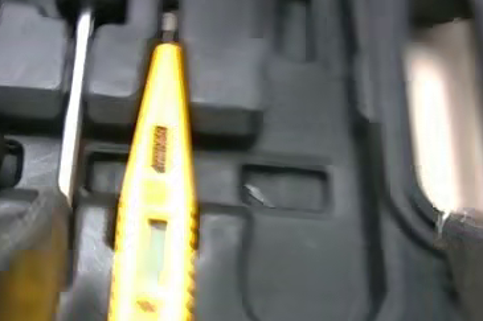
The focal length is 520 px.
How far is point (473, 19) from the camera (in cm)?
17.1
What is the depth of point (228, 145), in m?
0.15
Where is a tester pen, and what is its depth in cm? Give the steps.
Location: (152, 309)
Edge pixels: (115, 229), (197, 233)
Span in the image = √((197 − 115)² + (233 − 229)²) = 82 px
Physical span ≈ 2.1 cm
Distance from the camera = focal length × physical span / span in the image = 520 × 2.1 / 82 = 13.3 cm
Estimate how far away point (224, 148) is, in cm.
15.3
